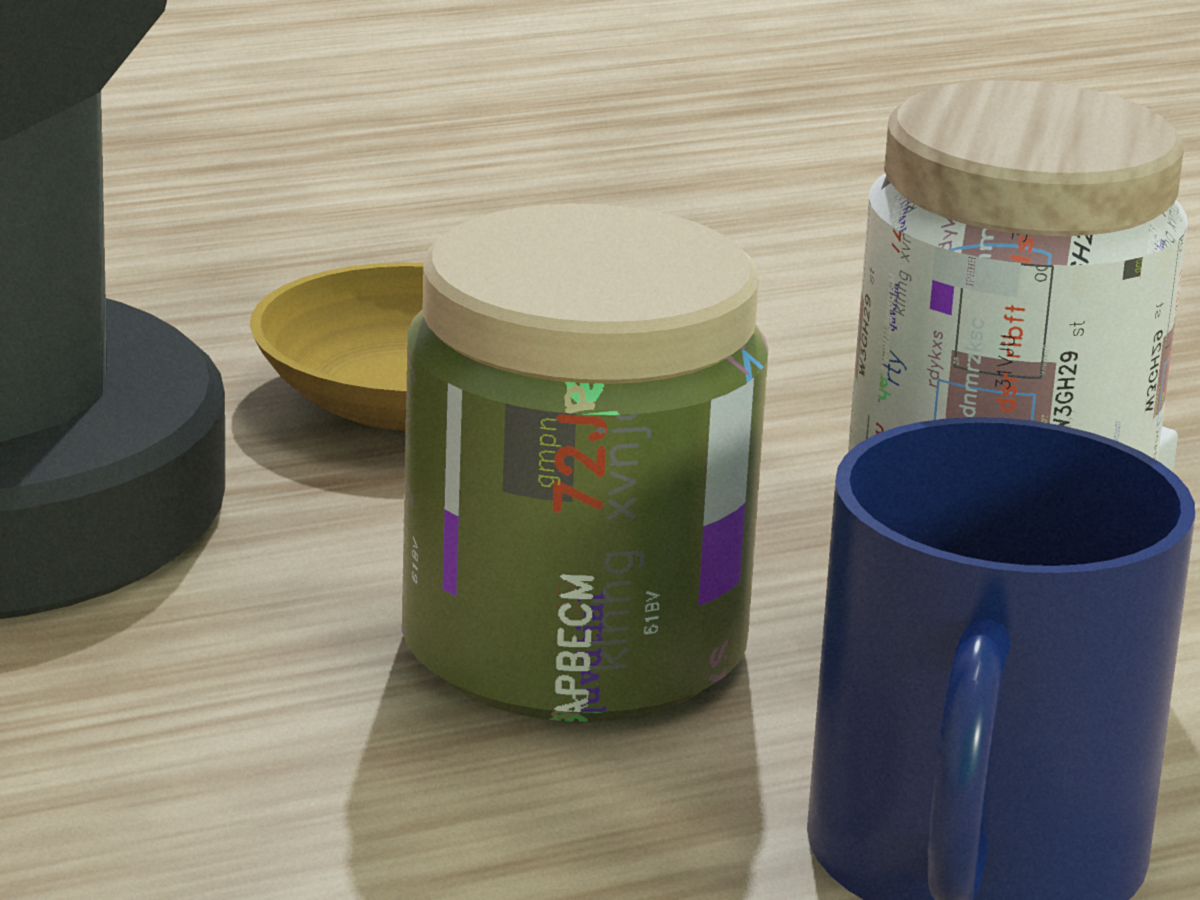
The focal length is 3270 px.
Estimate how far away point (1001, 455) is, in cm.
72.0
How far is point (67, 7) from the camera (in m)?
0.744
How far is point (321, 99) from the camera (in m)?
1.155
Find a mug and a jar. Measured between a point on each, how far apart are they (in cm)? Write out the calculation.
Mug: pixel (996, 662), depth ≈ 64.2 cm
Jar: pixel (582, 460), depth ≈ 72.6 cm
Difference in the image plane ≈ 9.1 cm
Depth difference = 72.6 − 64.2 = 8.4 cm
Total distance = √(difference in the image plane² + depth difference²) = √(9.1² + 8.4²) = 12.4 cm
